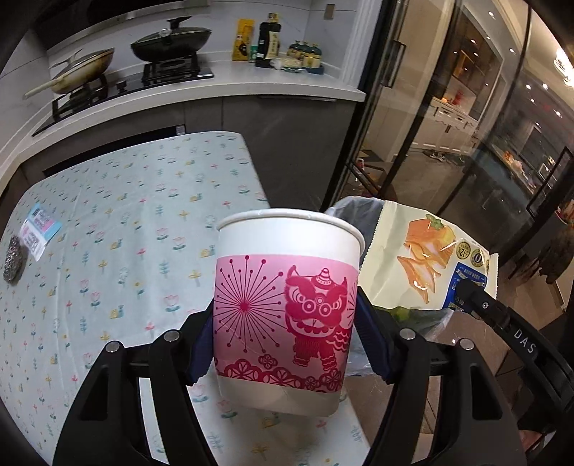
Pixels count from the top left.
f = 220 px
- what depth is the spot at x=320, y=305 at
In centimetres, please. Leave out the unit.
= 7.9
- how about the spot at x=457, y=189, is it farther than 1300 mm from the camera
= No
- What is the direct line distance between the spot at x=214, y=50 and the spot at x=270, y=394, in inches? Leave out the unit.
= 49.1
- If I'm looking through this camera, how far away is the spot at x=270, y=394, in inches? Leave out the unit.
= 2.7
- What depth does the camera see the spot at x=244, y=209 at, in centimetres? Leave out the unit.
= 29.7
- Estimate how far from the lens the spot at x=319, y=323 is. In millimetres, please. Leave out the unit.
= 77
